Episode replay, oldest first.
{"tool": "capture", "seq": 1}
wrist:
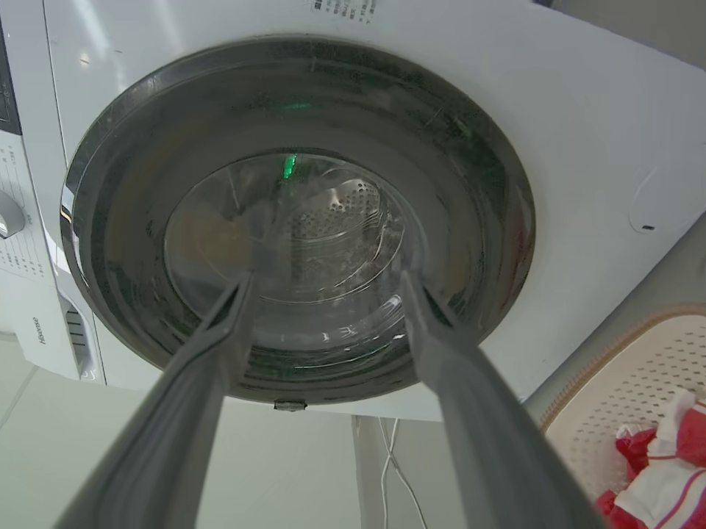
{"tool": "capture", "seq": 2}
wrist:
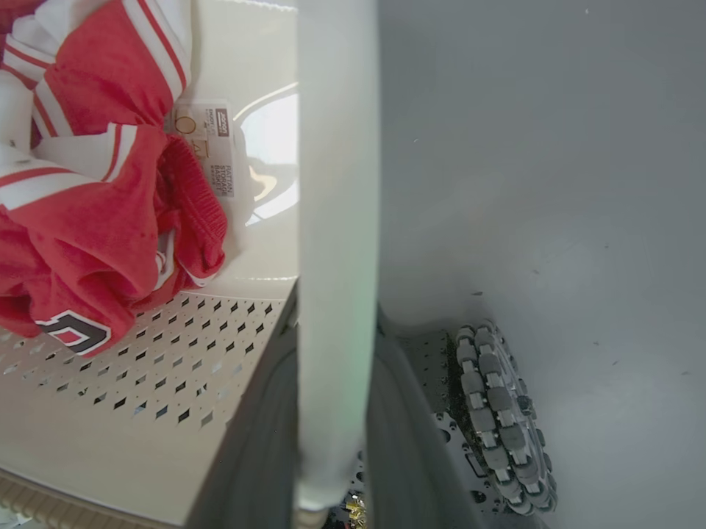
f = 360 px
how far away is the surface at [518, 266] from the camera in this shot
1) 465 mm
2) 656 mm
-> 1
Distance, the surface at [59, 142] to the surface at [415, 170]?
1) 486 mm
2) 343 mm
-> 2
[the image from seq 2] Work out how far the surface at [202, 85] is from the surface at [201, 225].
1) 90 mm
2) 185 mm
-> 1
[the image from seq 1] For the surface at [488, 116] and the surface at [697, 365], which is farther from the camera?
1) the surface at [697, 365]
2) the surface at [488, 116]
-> 1
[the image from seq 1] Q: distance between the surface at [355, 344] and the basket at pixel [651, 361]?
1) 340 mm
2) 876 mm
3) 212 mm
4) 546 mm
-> 1
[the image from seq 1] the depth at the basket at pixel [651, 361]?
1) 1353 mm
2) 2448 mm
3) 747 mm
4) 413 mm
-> 4
